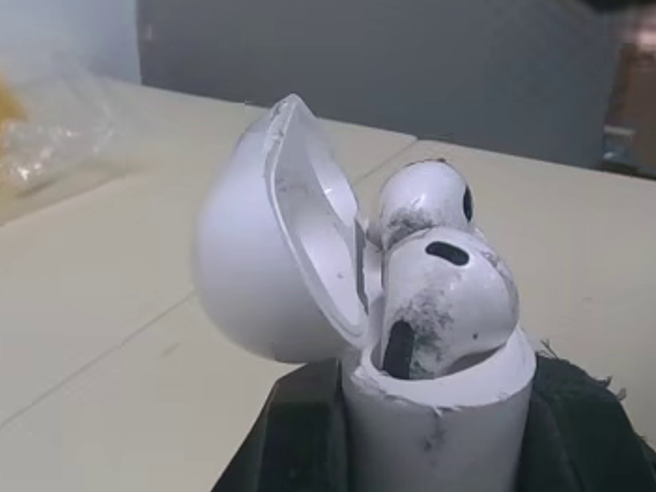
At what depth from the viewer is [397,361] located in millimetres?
71

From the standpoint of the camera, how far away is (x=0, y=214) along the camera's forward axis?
1.591 ft

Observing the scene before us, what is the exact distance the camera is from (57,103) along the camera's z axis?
1.751 ft

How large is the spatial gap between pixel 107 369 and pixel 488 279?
28.7cm

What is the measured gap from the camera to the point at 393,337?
7.2 centimetres

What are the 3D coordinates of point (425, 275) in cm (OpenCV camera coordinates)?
(1.0, 0.3, 7.4)

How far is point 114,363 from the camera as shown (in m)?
0.334

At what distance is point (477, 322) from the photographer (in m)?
0.072

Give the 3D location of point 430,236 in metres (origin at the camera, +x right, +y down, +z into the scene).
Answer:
(0.011, -0.001, 0.078)

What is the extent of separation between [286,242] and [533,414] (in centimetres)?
3.1

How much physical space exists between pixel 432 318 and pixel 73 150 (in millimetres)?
479

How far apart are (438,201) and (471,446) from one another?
0.027 metres

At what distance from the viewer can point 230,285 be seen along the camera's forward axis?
79 millimetres

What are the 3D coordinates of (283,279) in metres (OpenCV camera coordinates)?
(-0.005, 0.004, 0.076)

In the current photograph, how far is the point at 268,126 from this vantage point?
90 millimetres

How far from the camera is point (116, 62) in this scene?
86.2cm
